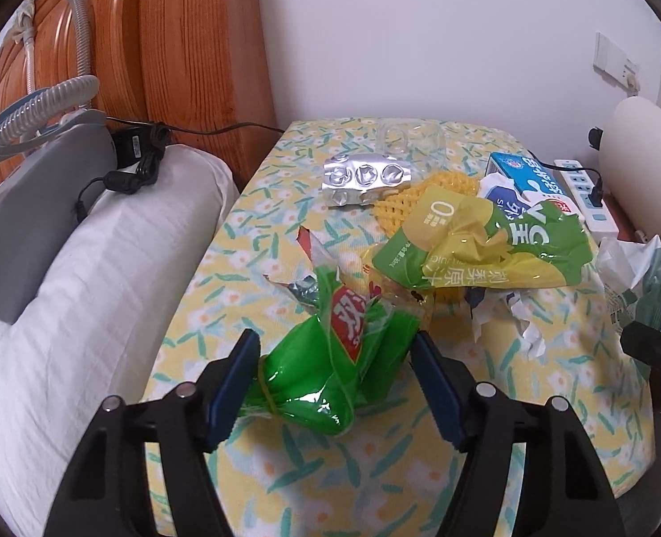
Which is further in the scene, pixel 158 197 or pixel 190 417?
pixel 158 197

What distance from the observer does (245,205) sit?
24.8 cm

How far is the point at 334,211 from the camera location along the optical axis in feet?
0.771

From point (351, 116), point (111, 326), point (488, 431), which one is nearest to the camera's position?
point (488, 431)

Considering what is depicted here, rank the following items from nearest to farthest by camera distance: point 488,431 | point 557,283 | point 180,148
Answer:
1. point 488,431
2. point 557,283
3. point 180,148

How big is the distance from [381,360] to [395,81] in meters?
0.441

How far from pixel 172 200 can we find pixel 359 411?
0.774 feet

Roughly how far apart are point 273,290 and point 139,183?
16.7 centimetres

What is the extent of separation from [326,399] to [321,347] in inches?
0.79

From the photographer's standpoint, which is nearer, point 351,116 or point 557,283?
point 557,283

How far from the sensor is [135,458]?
0.049 metres

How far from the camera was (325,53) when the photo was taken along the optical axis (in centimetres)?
34.2

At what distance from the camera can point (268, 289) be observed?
0.602ft

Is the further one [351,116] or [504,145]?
[351,116]

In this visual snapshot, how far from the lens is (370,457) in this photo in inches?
4.31

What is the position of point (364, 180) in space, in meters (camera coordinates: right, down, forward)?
(0.027, -0.070, 0.209)

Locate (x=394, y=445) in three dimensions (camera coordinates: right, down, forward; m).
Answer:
(0.032, 0.088, 0.113)

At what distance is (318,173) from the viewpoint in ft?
0.917

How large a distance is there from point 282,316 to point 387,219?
101 millimetres

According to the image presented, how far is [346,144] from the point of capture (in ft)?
1.075

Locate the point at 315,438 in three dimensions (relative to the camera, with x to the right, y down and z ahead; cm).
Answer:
(-0.8, 8.5, 11.8)

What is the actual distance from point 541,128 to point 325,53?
1.408 ft

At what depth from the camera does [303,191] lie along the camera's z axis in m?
0.259
